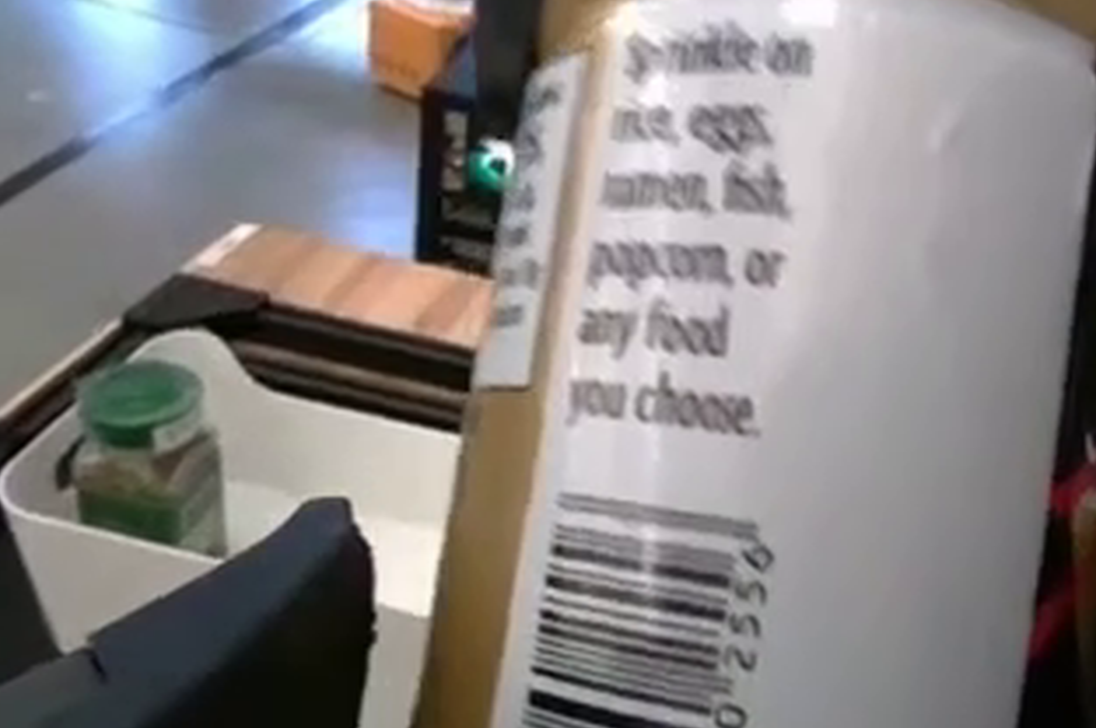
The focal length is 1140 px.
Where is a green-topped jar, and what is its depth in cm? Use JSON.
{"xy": [148, 449], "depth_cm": 41.7}
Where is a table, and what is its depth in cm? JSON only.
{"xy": [330, 274], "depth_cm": 73.0}
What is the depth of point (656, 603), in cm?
8.1
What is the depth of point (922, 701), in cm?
7.9
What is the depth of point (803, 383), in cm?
8.1
